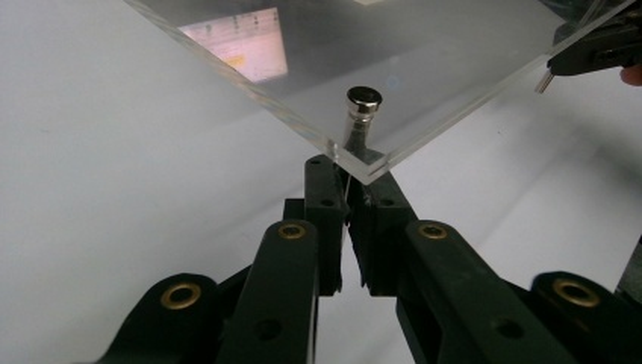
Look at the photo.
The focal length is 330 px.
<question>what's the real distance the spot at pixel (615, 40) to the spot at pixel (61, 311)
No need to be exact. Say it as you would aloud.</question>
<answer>three hundred twenty-one millimetres</answer>
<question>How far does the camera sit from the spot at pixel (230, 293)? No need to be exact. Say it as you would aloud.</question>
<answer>sixty-seven millimetres</answer>
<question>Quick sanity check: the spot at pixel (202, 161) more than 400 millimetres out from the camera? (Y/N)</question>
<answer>N</answer>
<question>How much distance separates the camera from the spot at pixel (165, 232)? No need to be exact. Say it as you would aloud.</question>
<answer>one hundred forty-seven millimetres</answer>
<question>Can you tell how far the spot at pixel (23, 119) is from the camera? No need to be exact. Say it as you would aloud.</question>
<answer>one hundred fifty-three millimetres</answer>
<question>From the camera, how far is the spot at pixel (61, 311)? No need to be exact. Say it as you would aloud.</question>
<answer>one hundred twenty-one millimetres</answer>
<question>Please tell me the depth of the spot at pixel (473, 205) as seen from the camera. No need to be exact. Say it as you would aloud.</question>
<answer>two hundred eleven millimetres</answer>
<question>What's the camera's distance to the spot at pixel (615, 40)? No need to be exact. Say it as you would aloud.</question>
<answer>two hundred three millimetres</answer>
